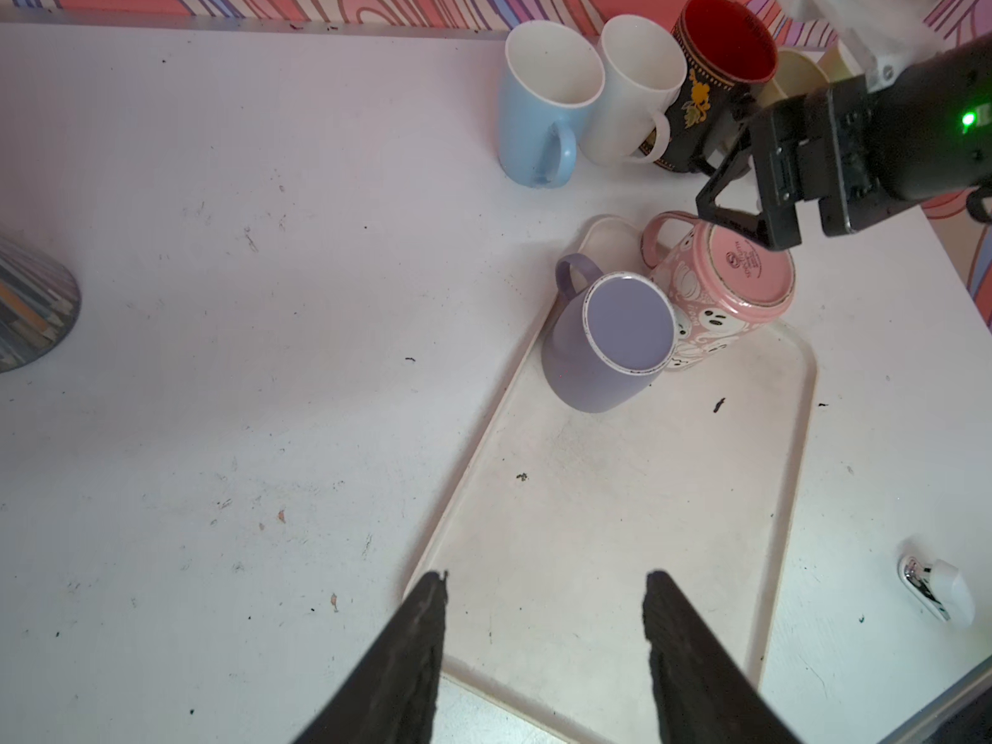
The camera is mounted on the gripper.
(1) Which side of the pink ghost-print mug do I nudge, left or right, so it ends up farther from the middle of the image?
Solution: left
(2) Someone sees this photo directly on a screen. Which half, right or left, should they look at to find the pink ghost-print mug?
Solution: right
